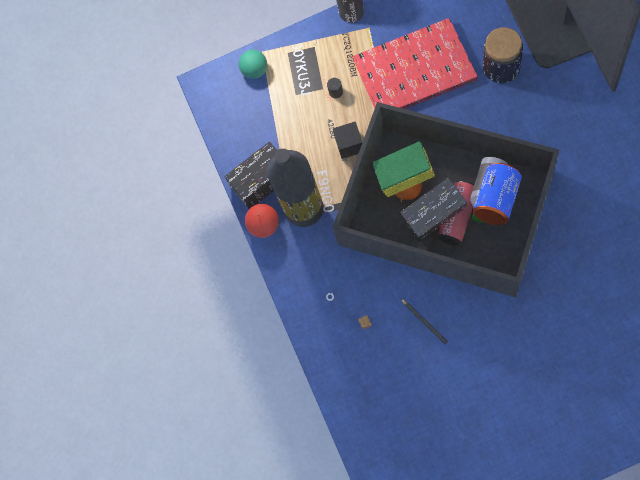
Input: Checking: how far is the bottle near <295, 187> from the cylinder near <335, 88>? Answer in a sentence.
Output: The direct distance between the bottle near <295, 187> and the cylinder near <335, 88> works out to 0.37 metres.
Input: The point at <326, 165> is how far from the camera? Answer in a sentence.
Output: In this image, the depth of the point at <326, 165> is roughly 2.37 metres.
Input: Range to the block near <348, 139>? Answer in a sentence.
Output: The estimated depth of the block near <348, 139> from the camera is 2.32 metres.
